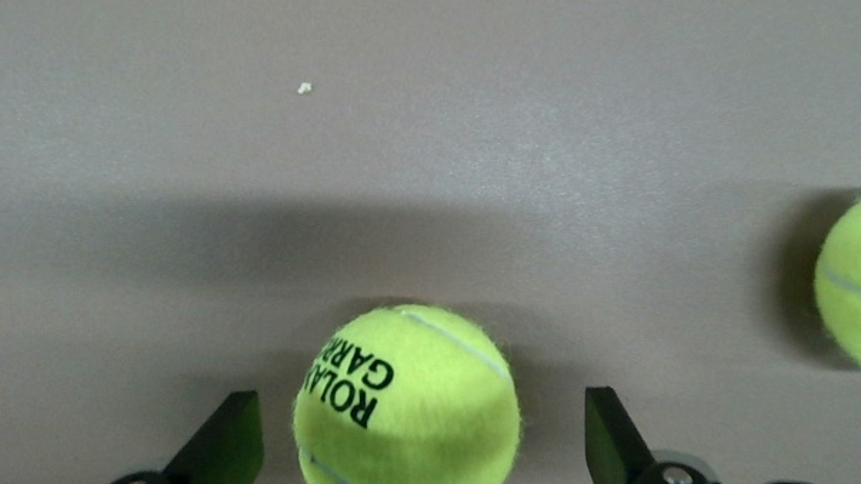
1. does the yellow-green tennis ball at pixel <407, 423> fall within 1 centimeter of gripper tips
True or false?
false
